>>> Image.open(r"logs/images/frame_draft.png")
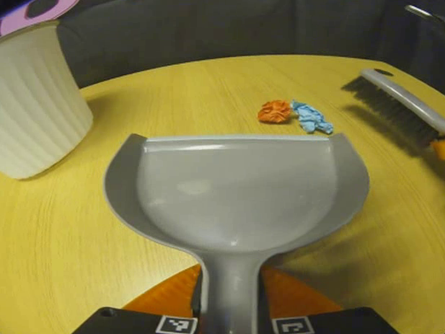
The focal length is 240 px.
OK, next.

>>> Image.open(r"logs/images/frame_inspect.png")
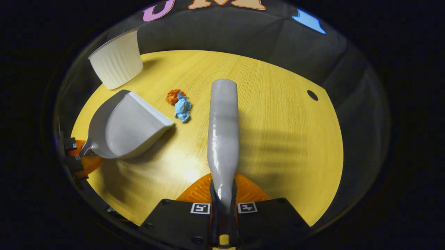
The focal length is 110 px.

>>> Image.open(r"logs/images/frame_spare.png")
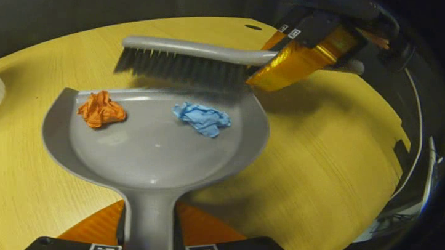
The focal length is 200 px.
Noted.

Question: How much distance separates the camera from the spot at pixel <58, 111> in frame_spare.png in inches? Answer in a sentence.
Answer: Along the camera's viewing axis, the spot at pixel <58, 111> in frame_spare.png is 5.6 inches out.

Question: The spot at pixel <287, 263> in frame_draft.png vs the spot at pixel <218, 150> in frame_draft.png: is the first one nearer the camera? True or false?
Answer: True

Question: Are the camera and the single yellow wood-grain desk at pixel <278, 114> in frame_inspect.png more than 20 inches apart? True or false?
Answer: False

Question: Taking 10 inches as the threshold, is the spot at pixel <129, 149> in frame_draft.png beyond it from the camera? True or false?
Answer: False

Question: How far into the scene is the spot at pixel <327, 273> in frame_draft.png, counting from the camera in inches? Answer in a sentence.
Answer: Along the camera's viewing axis, the spot at pixel <327, 273> in frame_draft.png is 5.5 inches out.

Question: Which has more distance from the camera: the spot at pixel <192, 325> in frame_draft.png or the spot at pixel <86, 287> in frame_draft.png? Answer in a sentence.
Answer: Of the pair the spot at pixel <86, 287> in frame_draft.png and the spot at pixel <192, 325> in frame_draft.png, the one farther out is the spot at pixel <86, 287> in frame_draft.png.

